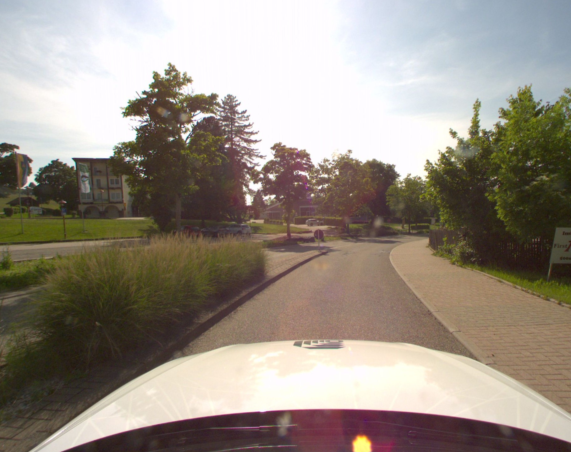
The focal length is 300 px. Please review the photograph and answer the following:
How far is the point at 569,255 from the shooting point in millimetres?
6058

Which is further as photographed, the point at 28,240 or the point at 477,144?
the point at 28,240

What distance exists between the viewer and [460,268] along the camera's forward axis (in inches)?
374

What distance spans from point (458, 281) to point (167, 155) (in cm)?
1297

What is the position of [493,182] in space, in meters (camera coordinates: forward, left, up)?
(8.66, -6.33, 1.31)

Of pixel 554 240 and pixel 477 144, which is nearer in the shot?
pixel 554 240

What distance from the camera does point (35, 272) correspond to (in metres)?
9.03

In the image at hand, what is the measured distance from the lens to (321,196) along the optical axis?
56.8 m

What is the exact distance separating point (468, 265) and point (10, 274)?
42.6 feet

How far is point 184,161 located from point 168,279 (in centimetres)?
1149

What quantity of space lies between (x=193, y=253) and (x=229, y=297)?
118 centimetres

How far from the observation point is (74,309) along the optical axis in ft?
11.2

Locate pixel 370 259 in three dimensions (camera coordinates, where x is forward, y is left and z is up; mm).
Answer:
(13664, -3961, -1535)

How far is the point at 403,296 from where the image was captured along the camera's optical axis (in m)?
6.30

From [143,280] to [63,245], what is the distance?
26.8 meters

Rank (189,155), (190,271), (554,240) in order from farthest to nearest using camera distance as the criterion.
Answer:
(189,155)
(554,240)
(190,271)

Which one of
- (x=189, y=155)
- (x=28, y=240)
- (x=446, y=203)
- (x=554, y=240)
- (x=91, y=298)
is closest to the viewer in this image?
(x=91, y=298)

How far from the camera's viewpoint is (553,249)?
6096mm

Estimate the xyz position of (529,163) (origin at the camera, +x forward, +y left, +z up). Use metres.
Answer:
(8.40, -7.27, 1.83)

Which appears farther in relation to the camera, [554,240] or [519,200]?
[519,200]

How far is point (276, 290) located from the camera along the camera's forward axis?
7.28 meters

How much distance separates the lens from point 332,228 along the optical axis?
60598 mm

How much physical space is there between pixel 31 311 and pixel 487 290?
295 inches
